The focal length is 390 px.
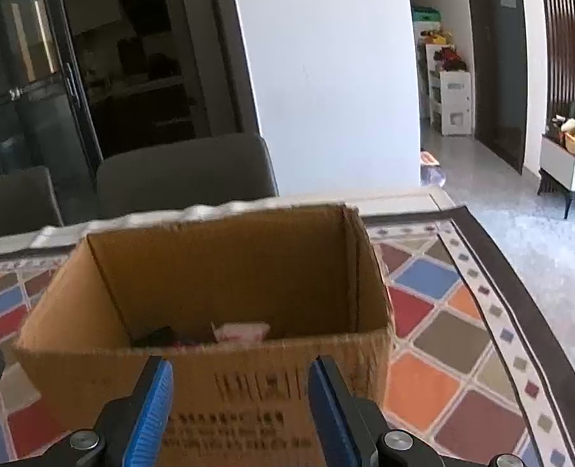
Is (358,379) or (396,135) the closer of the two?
(358,379)

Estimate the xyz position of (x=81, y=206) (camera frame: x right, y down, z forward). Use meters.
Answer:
(-0.979, -0.141, 1.692)

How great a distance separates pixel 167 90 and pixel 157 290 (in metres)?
3.16

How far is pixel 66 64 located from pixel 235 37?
0.75m

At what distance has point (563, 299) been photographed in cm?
137.3

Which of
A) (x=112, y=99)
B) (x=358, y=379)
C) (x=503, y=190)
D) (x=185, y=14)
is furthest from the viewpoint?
(x=112, y=99)

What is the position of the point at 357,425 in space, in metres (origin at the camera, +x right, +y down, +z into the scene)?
(0.017, 0.044, 0.083)

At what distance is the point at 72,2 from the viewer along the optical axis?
8.916ft

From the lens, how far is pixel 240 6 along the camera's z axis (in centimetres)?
117.4

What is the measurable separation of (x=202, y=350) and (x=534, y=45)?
2691 mm

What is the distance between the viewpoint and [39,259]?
62.5 cm

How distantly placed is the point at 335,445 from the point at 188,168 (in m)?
0.71

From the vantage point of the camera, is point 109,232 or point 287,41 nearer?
point 109,232

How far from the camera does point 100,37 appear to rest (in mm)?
3004

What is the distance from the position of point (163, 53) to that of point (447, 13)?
268.3 centimetres

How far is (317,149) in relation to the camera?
4.701 feet

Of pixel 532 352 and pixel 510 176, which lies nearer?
pixel 532 352

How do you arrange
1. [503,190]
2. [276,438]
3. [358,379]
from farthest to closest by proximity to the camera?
[503,190], [276,438], [358,379]

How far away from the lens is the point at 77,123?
1.47 meters

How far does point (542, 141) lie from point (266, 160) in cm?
210.1

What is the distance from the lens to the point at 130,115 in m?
3.17

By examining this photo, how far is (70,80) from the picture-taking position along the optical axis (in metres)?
1.38

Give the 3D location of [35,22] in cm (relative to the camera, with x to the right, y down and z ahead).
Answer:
(-104.6, -94.8, 126.4)
